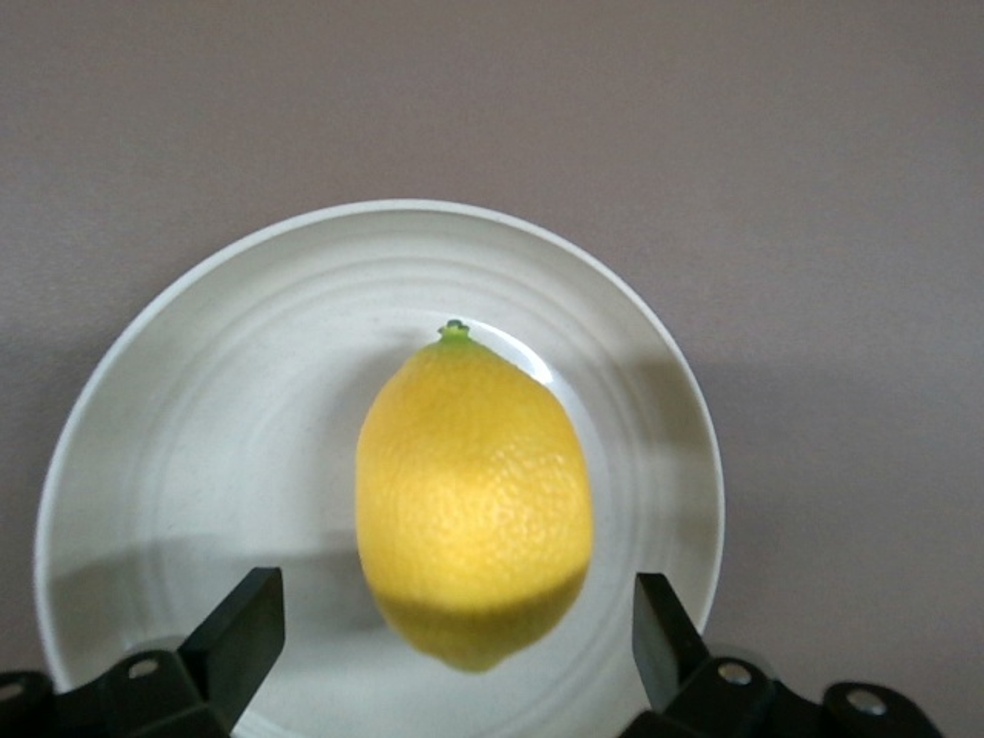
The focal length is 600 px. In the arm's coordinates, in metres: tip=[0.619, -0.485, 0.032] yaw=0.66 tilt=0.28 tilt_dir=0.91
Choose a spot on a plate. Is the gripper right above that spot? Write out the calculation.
Plate: pixel (169, 462)
Where the gripper would land: (459, 600)
Offset right in the picture ≈ -0.077 m
Offset up in the picture ≈ 0.039 m
Picture right, in the arm's axes = (cos(yaw), sin(yaw)) = (cos(0.66), sin(0.66)) = (0.790, 0.613)
Picture up, in the arm's axes = (-sin(yaw), cos(yaw)) = (-0.613, 0.790)
Move = offset right × picture right + offset up × picture up = -0.077 × (0.790, 0.613) + 0.039 × (-0.613, 0.790) = (-0.085, -0.016) m
New position = tip + move = (0.619, -0.485) + (-0.085, -0.016) = (0.534, -0.501) m
Distance to move = √((-0.085)² + (-0.016)²) = 0.086 m
Lined up (within 0.02 m)? 0.086 ≥ 0.02, so no
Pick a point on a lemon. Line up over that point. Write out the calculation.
Lemon: pixel (474, 500)
Where the gripper would land: (459, 600)
Offset right in the picture ≈ -0.003 m
Offset up in the picture ≈ 0.035 m
Picture right, in the arm's axes = (cos(yaw), sin(yaw)) = (cos(0.66), sin(0.66)) = (0.790, 0.613)
Picture up, in the arm's axes = (-sin(yaw), cos(yaw)) = (-0.613, 0.790)
Move = offset right × picture right + offset up × picture up = -0.003 × (0.790, 0.613) + 0.035 × (-0.613, 0.790) = (-0.024, 0.026) m
New position = tip + move = (0.619, -0.485) + (-0.024, 0.026) = (0.595, -0.459) m
Distance to move = √((-0.024)² + 0.026²) = 0.035 m
Lined up to begin with (within 0.02 m)? 0.035 ≥ 0.02, so no
